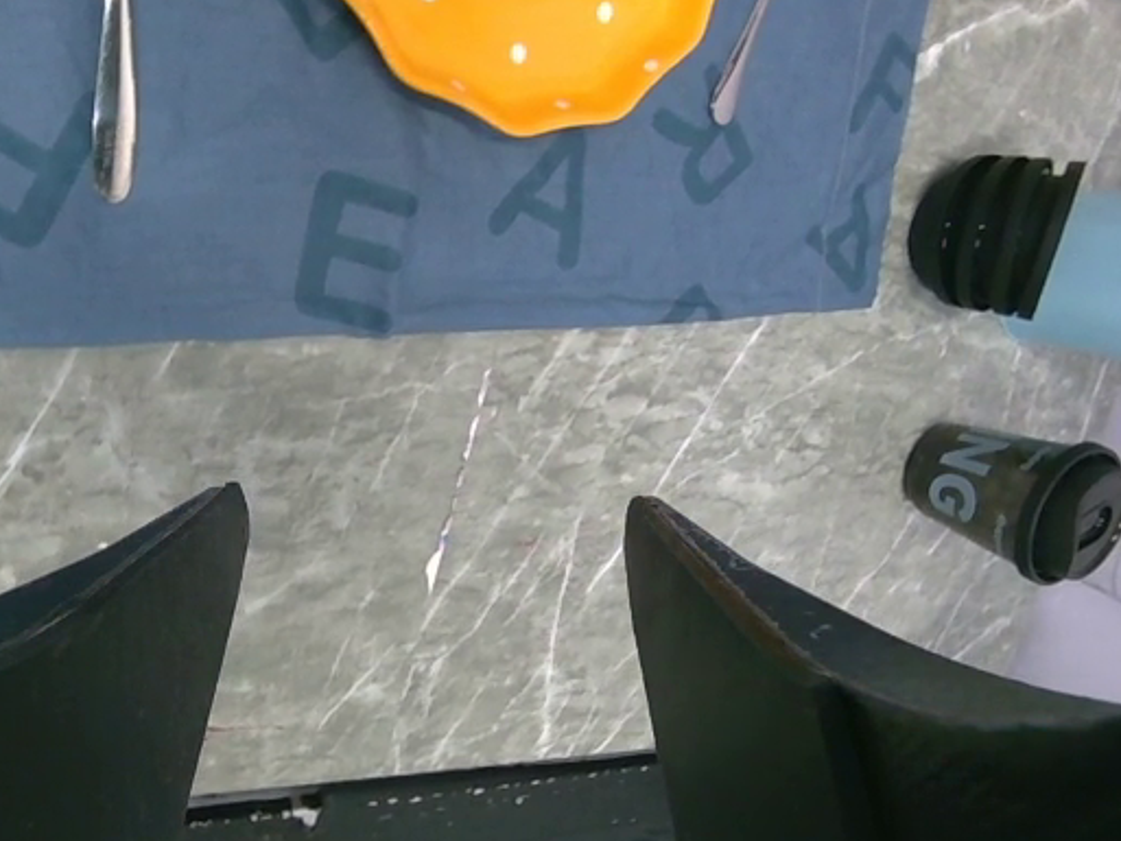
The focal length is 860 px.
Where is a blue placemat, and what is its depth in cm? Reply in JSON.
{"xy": [311, 197], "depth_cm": 32.4}
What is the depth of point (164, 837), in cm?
11.2
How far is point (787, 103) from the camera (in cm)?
42.7
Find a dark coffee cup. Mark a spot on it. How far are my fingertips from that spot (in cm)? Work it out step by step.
Where the fingertips would meet: at (433, 507), depth ≈ 14.9 cm
Dark coffee cup: at (1045, 503), depth ≈ 48.4 cm
Forward = object depth - fingertip depth = 48.4 - 14.9 = 33.5 cm
Right of the fingertips ≈ 33.6 cm
Down from the fingertips ≈ 3.8 cm
Distance = √(forward² + right² + down²) = √(33.5² + 33.6² + 3.8²) = 47.6 cm
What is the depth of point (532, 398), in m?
0.41
